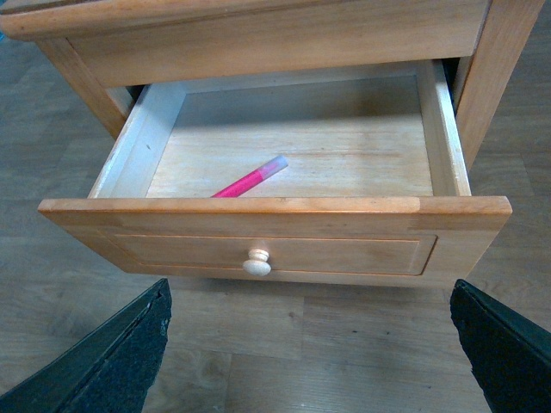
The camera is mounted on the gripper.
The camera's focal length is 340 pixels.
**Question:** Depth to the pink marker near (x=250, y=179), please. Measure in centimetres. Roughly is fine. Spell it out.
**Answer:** Thirty-nine centimetres.

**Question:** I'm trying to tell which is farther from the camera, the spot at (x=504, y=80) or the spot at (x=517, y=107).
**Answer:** The spot at (x=517, y=107).

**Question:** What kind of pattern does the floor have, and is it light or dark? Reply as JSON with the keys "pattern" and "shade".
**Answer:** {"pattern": "wood-grain planks", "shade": "dark"}

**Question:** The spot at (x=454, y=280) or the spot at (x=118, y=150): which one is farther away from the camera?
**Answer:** The spot at (x=118, y=150).

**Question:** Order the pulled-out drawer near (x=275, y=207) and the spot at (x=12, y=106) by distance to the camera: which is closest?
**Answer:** The pulled-out drawer near (x=275, y=207).

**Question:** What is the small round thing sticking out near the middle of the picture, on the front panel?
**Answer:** It is a round knob for pulling the drawer.

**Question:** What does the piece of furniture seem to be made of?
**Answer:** Light-coloured wood

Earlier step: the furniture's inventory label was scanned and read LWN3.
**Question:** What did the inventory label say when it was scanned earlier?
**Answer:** The inventory label read LWN3.

